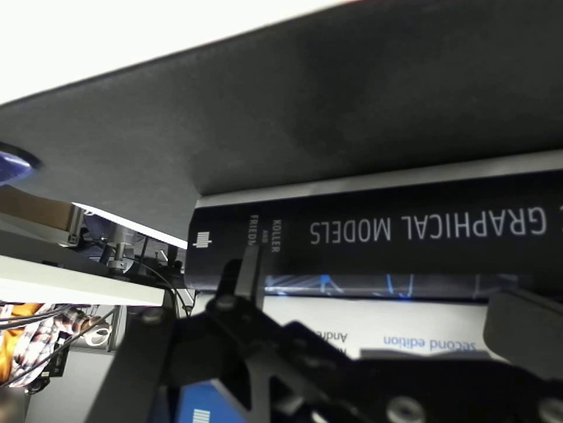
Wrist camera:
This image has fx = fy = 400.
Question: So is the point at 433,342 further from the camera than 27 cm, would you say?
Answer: No

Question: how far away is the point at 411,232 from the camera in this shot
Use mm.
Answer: 143 mm

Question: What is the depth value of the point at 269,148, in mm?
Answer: 147 mm

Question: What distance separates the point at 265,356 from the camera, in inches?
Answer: 3.6 in

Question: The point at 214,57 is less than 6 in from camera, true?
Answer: Yes

